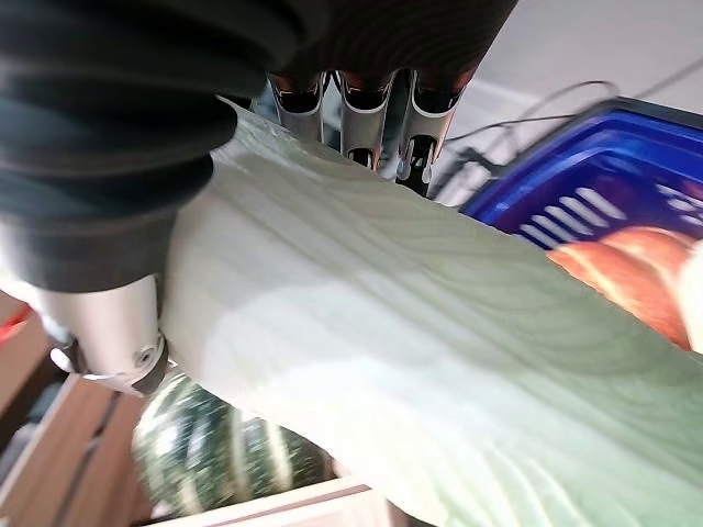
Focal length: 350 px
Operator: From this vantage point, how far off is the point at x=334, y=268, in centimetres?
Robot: It's 7.5 cm away.
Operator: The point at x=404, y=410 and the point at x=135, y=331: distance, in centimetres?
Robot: 5.4 cm
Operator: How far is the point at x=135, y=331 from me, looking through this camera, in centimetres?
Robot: Estimated at 6.6 cm.
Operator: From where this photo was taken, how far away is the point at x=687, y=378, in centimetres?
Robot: Somewhere near 7.5 cm.
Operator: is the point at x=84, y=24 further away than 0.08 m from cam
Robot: no
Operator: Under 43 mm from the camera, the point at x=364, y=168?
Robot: no
